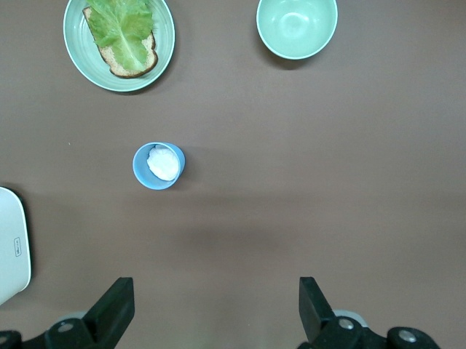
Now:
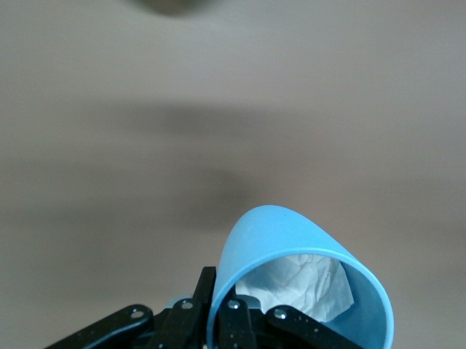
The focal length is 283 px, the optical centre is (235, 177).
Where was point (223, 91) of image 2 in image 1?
[321, 104]
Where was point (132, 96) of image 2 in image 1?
[272, 110]
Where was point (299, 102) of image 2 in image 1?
[365, 107]
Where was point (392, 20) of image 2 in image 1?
[414, 58]
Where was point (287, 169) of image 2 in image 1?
[361, 147]
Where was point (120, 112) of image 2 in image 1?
[266, 119]
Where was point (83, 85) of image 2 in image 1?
[248, 106]
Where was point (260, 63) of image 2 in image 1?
[341, 87]
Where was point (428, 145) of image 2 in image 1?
[454, 128]
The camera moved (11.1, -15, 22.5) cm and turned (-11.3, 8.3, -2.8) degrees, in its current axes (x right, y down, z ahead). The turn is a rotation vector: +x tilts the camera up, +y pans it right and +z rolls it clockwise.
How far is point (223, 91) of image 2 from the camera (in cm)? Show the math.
Same point in image 1: (321, 104)
Lens distortion: small
Corrected for the turn = (321, 104) rotated by (11.3, -8.3, 2.8) degrees = (287, 48)
Disparity in x = 287 - 223 = 64 px
Pixels from centre = 287 - 235 = 52 px
Depth = (focal length * move right - pixels from centre * move ahead) / disparity = (283 * 11.1 - 52 * 22.5) / 64 = (3141.3 - 1170) / 64 = 1971.3 / 64 = 30.8 cm
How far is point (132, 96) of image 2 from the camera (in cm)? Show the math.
Same point in image 1: (272, 110)
Lens distortion: small
Corrected for the turn = (272, 110) rotated by (11.3, -8.3, 2.8) degrees = (237, 49)
Disparity in x = 237 - 132 = 105 px
Pixels from centre = 237 - 235 = 2 px
Depth = (focal length * move right - pixels from centre * move ahead) / disparity = (283 * 11.1 - 2 * 22.5) / 105 = (3141.3 - 45) / 105 = 3096.3 / 105 = 29.5 cm
